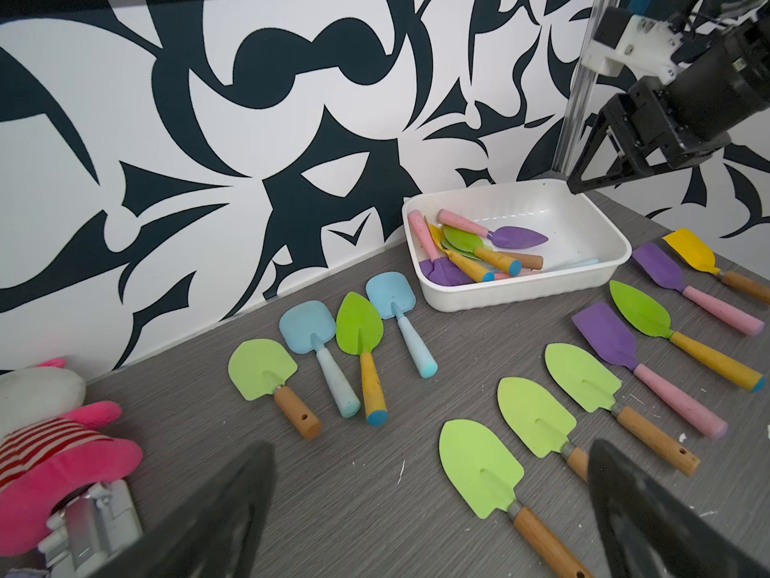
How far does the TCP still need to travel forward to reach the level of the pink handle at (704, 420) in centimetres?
20.0

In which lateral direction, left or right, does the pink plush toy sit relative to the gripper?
left

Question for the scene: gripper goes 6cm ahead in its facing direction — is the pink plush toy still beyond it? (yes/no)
Yes

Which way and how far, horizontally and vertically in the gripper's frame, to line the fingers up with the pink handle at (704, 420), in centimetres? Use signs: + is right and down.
32.4, 21.7

